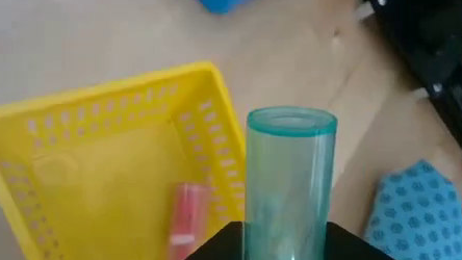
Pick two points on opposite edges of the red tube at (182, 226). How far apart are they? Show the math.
Actual size: about 2.3 cm
Endpoints: (169, 225), (205, 230)
Size in the image = sqrt((205 - 169)^2 + (230 - 225)^2) = 36 px
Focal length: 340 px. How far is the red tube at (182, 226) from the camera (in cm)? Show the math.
Distance from the camera = focal length * actual size / size in the image = 340 * 2.3 / 36 = 21.7 cm
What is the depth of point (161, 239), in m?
0.229
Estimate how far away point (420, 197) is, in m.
0.304
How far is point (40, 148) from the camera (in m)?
0.178
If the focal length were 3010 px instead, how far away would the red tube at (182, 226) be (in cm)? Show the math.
Distance from the camera = focal length * actual size / size in the image = 3010 * 2.3 / 36 = 192.3 cm
